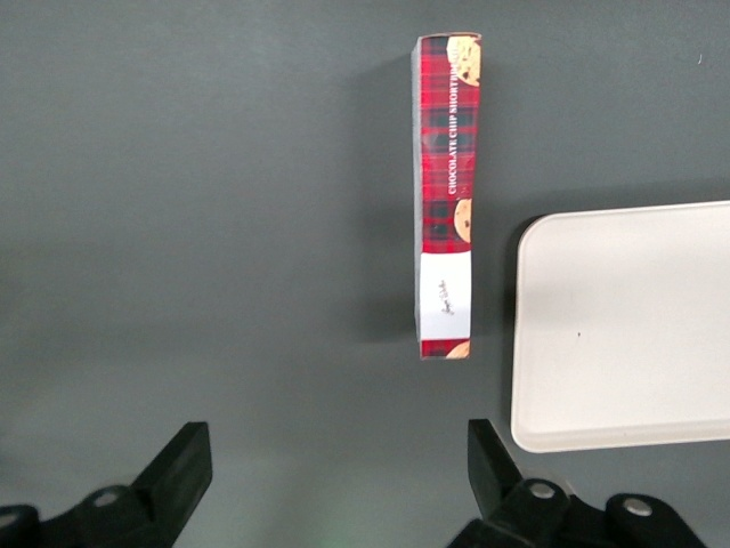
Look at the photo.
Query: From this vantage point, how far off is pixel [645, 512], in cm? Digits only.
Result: 9.1
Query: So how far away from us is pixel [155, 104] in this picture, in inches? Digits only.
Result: 14.3
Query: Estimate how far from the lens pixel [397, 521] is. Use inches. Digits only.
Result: 20.8
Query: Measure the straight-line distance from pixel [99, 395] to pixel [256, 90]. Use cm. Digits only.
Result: 34.8
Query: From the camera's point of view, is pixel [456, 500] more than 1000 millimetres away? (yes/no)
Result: No.
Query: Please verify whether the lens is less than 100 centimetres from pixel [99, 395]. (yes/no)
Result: Yes.
